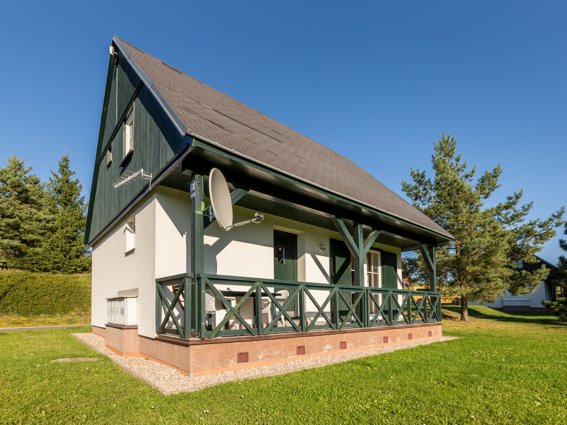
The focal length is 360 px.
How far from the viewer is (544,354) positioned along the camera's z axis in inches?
249

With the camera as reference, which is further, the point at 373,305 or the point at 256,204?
the point at 373,305

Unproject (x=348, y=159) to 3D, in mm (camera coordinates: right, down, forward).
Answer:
(2544, -2049, 14023)

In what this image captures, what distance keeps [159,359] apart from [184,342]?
119 cm

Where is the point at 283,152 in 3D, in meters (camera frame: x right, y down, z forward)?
(0.01, -1.23, 7.41)

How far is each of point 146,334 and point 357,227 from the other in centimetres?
467

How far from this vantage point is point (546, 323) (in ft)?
50.2

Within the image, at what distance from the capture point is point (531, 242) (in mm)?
17469

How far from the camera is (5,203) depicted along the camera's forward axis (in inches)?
939

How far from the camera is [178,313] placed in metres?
6.04

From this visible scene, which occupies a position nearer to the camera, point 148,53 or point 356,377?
point 356,377

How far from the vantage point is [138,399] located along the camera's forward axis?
3580mm

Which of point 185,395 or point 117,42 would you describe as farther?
point 117,42

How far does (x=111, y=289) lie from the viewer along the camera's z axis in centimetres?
886

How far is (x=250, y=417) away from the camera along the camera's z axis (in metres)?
3.08

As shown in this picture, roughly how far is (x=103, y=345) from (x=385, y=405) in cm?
683

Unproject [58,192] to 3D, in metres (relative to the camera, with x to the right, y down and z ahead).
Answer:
(-17.05, -1.48, 27.28)

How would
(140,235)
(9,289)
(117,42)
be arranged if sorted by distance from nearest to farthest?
1. (140,235)
2. (117,42)
3. (9,289)

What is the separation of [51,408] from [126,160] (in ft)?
18.9

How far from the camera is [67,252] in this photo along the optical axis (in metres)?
22.1

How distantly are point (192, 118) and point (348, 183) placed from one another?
4.44 meters

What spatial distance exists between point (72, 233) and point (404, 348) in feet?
71.7

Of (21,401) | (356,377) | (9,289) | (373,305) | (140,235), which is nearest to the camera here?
(21,401)
